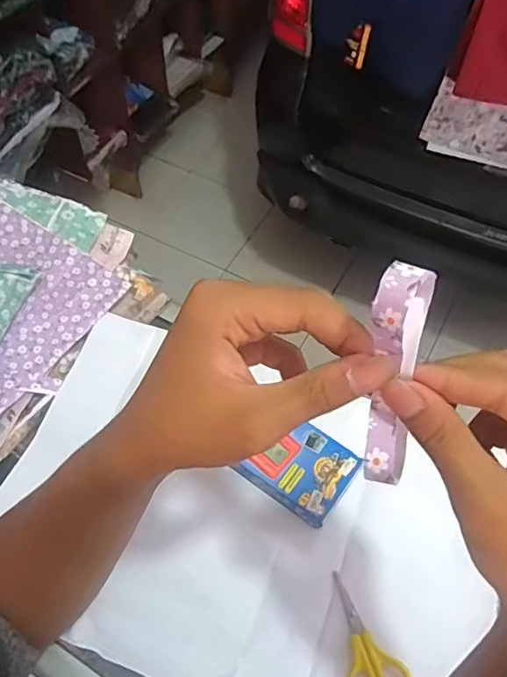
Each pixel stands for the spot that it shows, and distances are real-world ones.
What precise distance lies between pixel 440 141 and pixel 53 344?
3.421ft

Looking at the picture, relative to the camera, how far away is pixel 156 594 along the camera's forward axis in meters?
0.45

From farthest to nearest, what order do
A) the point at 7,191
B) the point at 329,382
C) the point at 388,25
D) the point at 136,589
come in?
the point at 388,25 > the point at 7,191 > the point at 136,589 > the point at 329,382

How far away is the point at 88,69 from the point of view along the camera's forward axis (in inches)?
64.02

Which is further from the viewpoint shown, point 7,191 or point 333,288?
point 333,288

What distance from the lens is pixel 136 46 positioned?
5.792 feet

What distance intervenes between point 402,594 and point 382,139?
1.66 m

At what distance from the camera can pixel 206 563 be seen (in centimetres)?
47.4

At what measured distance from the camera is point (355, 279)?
1892mm

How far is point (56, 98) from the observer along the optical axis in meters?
1.48

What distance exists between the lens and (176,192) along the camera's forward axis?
2.18 meters

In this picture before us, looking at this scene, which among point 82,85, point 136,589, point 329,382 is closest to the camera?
point 329,382

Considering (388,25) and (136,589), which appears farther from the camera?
(388,25)

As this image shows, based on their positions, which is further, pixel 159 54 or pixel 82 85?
pixel 159 54

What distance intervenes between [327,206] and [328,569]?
1296 millimetres

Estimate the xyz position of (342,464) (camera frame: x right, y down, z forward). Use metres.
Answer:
(0.084, 0.121, 0.507)

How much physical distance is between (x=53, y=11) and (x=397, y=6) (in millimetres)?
993

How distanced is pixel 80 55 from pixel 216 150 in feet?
2.73

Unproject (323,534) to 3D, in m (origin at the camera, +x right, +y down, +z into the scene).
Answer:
(0.065, 0.184, 0.493)

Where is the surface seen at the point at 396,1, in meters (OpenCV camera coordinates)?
(0.268, -0.634, 1.103)

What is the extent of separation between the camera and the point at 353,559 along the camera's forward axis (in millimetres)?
480

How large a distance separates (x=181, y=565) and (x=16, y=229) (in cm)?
43.7

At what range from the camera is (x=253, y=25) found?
236.0cm
